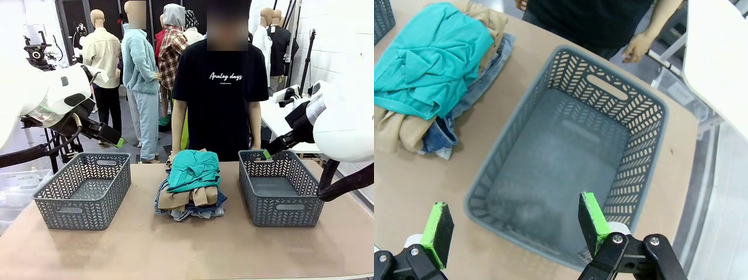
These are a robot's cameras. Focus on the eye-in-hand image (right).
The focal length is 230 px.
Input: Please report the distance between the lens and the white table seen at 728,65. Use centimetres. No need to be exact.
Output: It's 72cm away.
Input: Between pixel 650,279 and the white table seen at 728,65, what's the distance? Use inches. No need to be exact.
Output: They're about 39in apart.
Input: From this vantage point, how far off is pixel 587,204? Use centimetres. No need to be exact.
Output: Depth: 12cm.
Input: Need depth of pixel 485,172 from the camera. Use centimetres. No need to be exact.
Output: The camera is 28cm from pixel 485,172.
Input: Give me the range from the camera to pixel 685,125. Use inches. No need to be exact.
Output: Pixel 685,125 sits about 21in away.
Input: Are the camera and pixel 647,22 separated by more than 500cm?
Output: no
